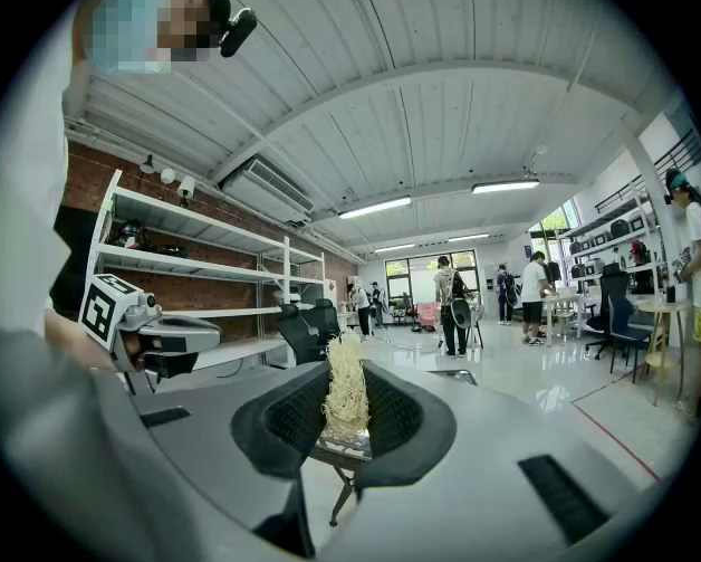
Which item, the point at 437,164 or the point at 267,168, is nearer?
the point at 267,168

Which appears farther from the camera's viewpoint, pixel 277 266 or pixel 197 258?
pixel 277 266

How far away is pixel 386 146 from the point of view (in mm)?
1737

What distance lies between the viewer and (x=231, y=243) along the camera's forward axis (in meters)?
1.834

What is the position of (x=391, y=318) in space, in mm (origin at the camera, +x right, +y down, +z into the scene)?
(1445, 1351, 5827)

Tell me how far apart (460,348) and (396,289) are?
3240 millimetres

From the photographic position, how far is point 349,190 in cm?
263.0

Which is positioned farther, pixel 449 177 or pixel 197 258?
pixel 449 177

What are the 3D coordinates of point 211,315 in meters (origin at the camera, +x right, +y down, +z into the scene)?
(-1.216, 0.311, 1.216)

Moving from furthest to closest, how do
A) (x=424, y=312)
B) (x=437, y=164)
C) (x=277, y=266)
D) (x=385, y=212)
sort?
(x=424, y=312), (x=385, y=212), (x=277, y=266), (x=437, y=164)

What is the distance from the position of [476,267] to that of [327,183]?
5415 millimetres

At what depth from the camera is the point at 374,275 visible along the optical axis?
221.93 inches

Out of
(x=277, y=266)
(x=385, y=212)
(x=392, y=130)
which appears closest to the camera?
(x=392, y=130)

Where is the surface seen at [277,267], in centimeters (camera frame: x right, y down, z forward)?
(-126.3, -22.9, 276.4)

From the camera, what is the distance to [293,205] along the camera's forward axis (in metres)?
2.477

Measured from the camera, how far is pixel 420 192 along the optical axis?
8.226ft

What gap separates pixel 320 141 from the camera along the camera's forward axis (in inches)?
63.26

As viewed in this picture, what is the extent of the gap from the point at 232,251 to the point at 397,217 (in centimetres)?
331.4

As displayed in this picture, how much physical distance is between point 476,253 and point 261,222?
244.14 inches

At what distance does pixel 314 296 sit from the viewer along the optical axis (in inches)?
122.77

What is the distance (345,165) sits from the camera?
205.4 cm

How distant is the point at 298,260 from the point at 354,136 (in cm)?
218.9

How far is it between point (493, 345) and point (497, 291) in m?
2.783
